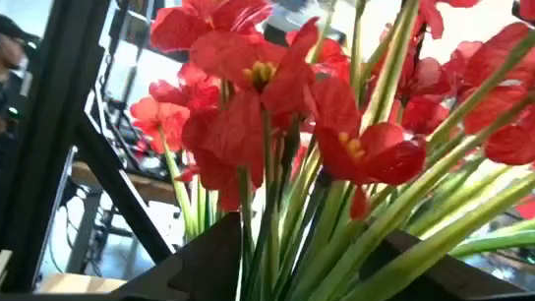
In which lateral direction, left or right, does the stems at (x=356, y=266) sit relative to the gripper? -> right
